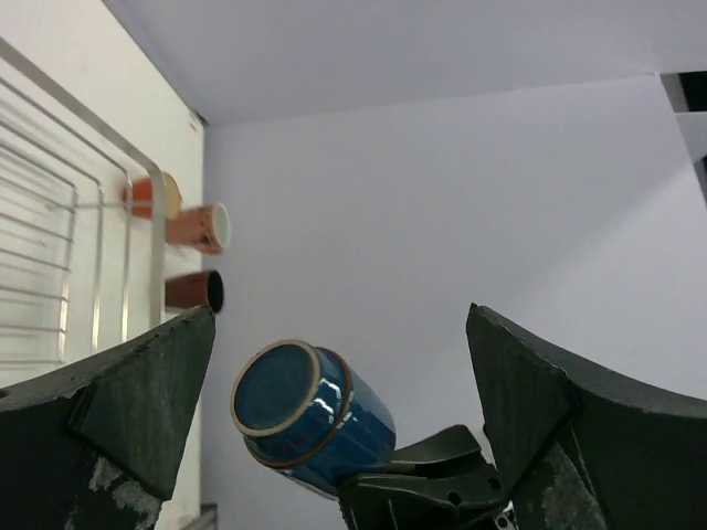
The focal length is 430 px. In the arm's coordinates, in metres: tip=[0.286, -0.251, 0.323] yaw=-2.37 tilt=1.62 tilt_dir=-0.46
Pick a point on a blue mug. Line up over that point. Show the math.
Blue mug: at (310, 420)
Going straight down, the gripper lands: left of the picture
Offset right in the picture ≈ 0.054 m
Offset up in the picture ≈ 0.016 m
Picture right, in the arm's axes = (cos(yaw), sin(yaw)) = (cos(-2.37), sin(-2.37)) = (-0.717, -0.697)
Picture up, in the arm's axes = (-sin(yaw), cos(yaw)) = (0.697, -0.717)
Move = offset right * picture right + offset up * picture up = 0.054 * (-0.717, -0.697) + 0.016 * (0.697, -0.717) = (-0.028, -0.049) m
Target = tip + move = (0.286, -0.251) + (-0.028, -0.049) = (0.258, -0.300) m
Distance to move = sqrt((-0.028)^2 + (-0.049)^2) = 0.056 m
Already lined up (within 0.02 m)? 0.056 >= 0.02, so no
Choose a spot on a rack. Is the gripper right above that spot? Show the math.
Rack: at (82, 264)
Going straight down, the gripper lands: left of the picture
Offset right in the picture ≈ 0.093 m
Offset up in the picture ≈ 0.303 m
Picture right, in the arm's axes = (cos(yaw), sin(yaw)) = (cos(-2.37), sin(-2.37)) = (-0.717, -0.697)
Picture up, in the arm's axes = (-sin(yaw), cos(yaw)) = (0.697, -0.717)
Move = offset right * picture right + offset up * picture up = 0.093 * (-0.717, -0.697) + 0.303 * (0.697, -0.717) = (0.145, -0.282) m
Target = tip + move = (0.286, -0.251) + (0.145, -0.282) = (0.431, -0.533) m
Distance to move = sqrt(0.145^2 + (-0.282)^2) = 0.317 m
Lined up (within 0.02 m)? 0.317 >= 0.02, so no
